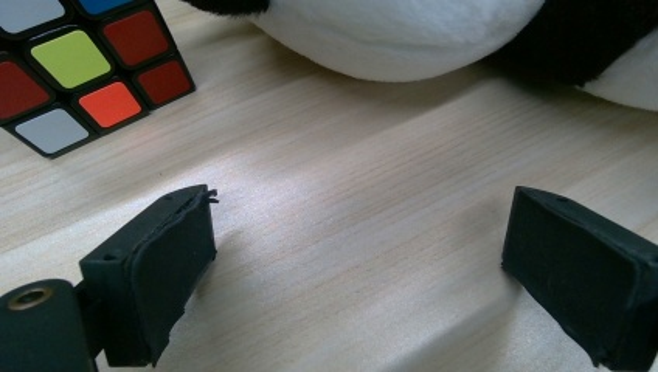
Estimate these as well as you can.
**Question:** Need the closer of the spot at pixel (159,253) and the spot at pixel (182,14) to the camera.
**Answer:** the spot at pixel (159,253)

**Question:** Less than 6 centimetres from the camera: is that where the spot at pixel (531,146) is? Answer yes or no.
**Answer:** no

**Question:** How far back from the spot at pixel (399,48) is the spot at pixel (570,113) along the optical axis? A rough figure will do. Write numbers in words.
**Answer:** four centimetres

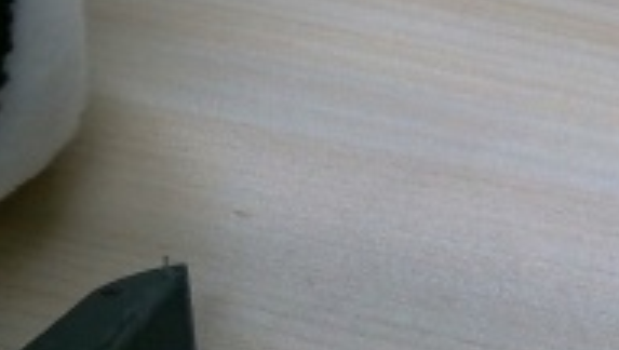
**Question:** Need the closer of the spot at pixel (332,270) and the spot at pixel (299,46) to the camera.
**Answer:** the spot at pixel (332,270)

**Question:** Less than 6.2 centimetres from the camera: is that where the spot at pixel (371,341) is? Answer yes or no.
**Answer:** no

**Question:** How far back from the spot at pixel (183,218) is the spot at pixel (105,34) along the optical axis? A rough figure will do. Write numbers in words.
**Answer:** three centimetres

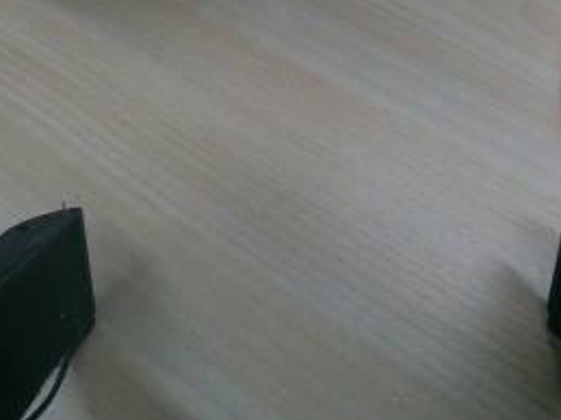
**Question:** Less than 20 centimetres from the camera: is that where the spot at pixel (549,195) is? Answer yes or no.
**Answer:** yes

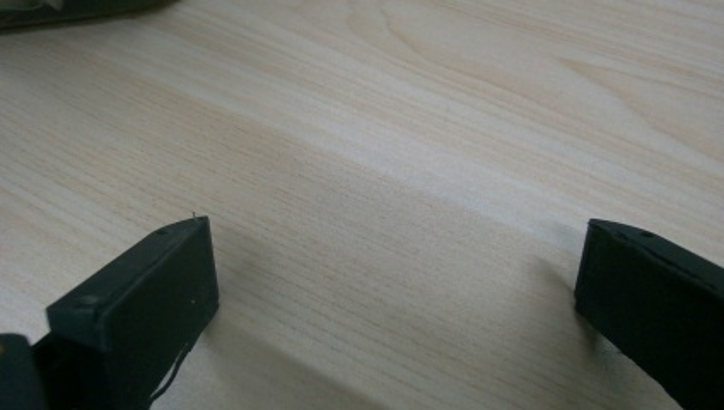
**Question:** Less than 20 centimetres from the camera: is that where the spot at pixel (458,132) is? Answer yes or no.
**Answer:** yes

